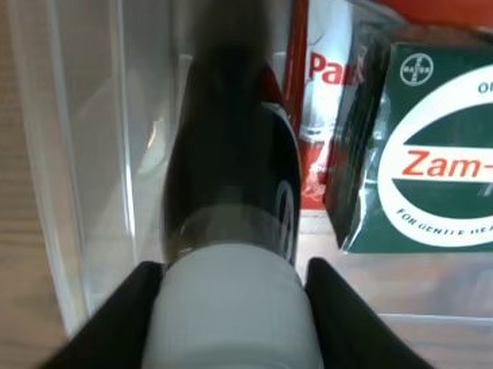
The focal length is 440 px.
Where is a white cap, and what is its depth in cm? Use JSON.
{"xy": [232, 322], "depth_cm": 7.0}
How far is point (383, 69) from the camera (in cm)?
10.7
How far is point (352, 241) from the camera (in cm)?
12.6
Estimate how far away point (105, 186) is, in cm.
20.1
